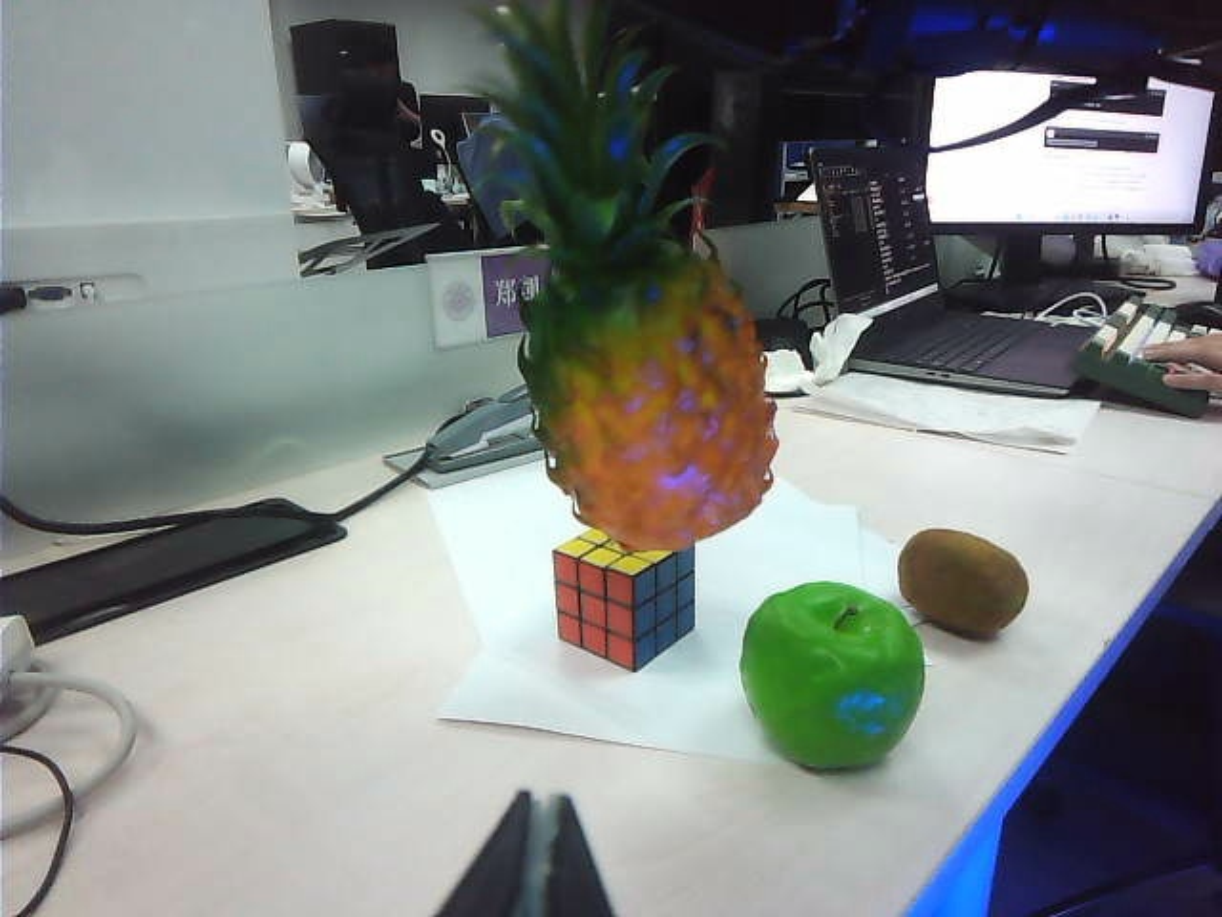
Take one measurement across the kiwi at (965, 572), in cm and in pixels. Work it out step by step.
True span ≈ 5.5 cm
Edges: (940, 626), (981, 538)
Apparent span = √((981 - 940)² + (626 - 538)²) = 97 px
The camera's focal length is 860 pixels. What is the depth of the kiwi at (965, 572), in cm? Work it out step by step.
Distance = focal length · true span / apparent span = 860 · 5.5 / 97 = 48.8 cm
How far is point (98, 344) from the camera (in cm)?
62.0
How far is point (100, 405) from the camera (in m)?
0.63
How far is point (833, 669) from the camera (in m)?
0.36
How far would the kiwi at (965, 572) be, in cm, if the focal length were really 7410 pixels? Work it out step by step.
Distance = focal length · true span / apparent span = 7410 · 5.5 / 97 = 420.2 cm
